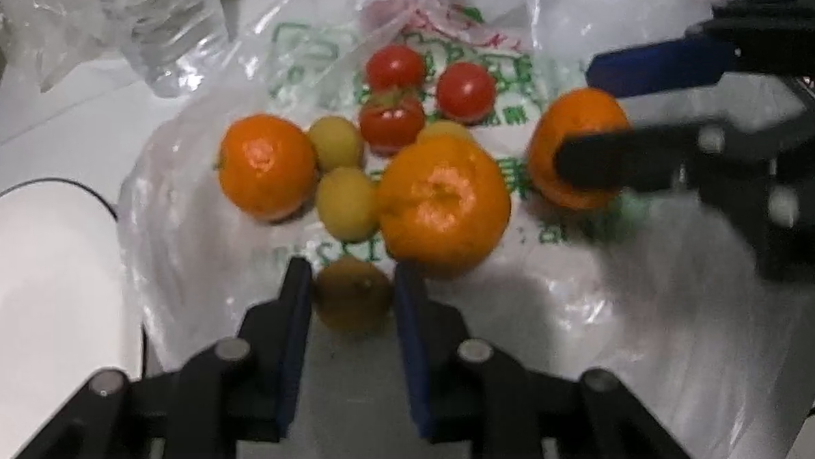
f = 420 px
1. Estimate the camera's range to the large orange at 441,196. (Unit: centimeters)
12.1 cm
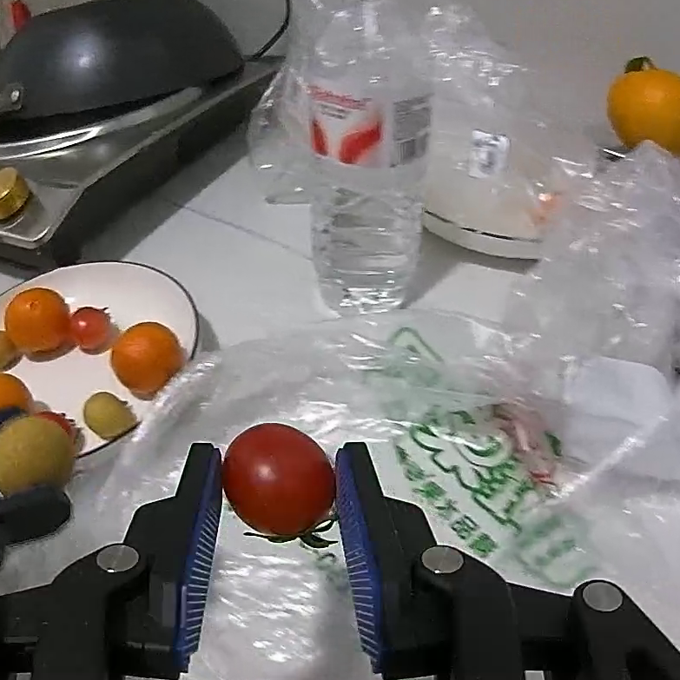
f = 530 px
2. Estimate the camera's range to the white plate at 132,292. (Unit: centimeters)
35.6 cm
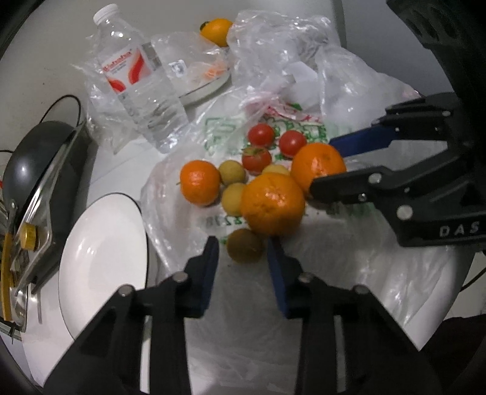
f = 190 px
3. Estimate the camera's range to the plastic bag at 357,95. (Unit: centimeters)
17.4 cm
